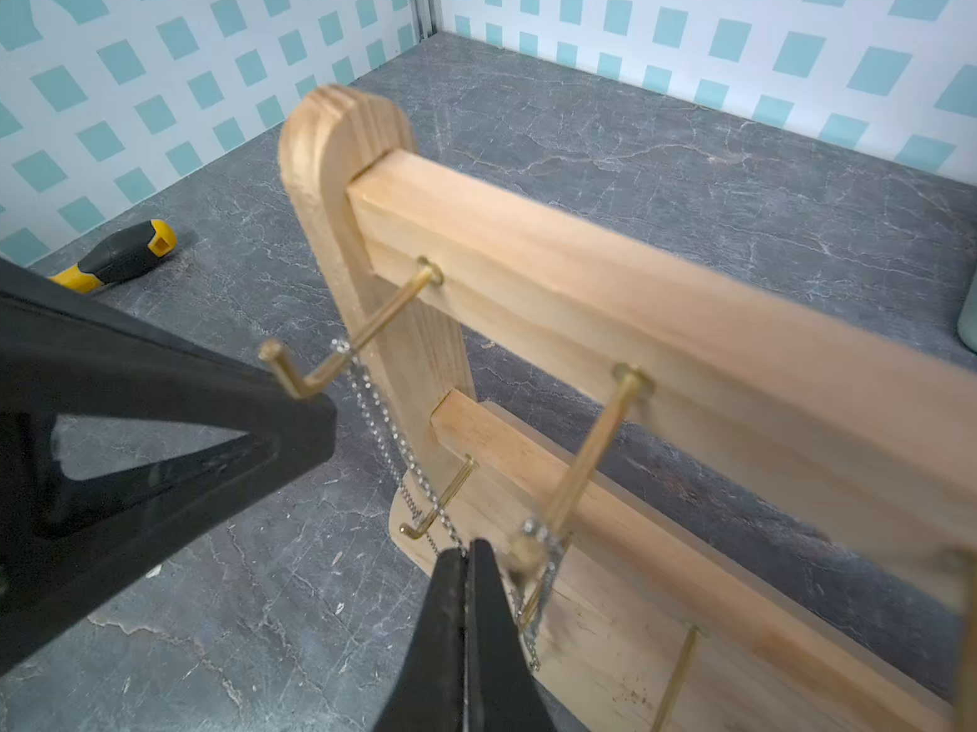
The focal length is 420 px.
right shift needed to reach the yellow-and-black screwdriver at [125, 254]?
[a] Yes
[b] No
[b]
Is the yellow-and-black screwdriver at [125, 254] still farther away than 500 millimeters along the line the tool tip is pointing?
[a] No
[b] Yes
[a]
